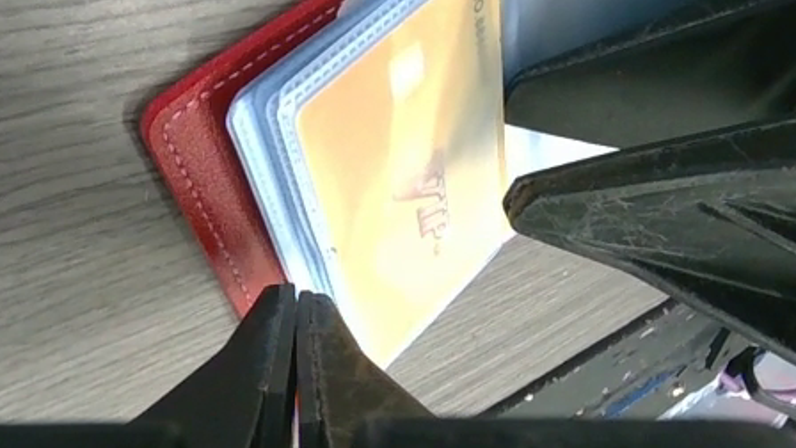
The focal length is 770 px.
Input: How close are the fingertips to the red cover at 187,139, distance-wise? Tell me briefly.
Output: Something like 0.038 m.
